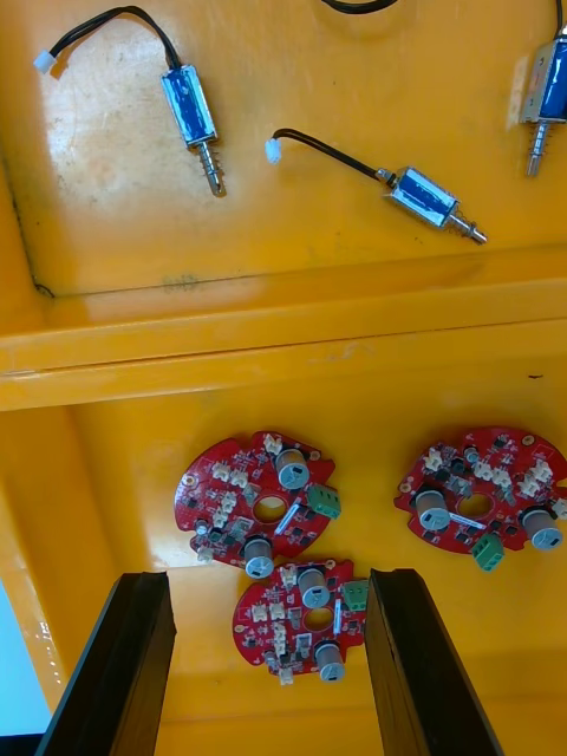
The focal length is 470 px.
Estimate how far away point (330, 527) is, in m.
0.278
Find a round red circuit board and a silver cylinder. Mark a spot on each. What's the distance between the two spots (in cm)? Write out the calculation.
Round red circuit board: at (265, 618), depth ~ 28.0 cm
Silver cylinder: at (313, 588), depth ~ 26.5 cm
Gap across the image ~ 3.8 cm
Depth gap = 28.0 - 26.5 = 1.5 cm
Straight-line distance = sqrt(gap across the image**2 + depth gap**2) = sqrt(3.8**2 + 1.5**2) = 4.1 cm
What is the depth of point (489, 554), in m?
0.265
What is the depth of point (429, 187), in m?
0.205
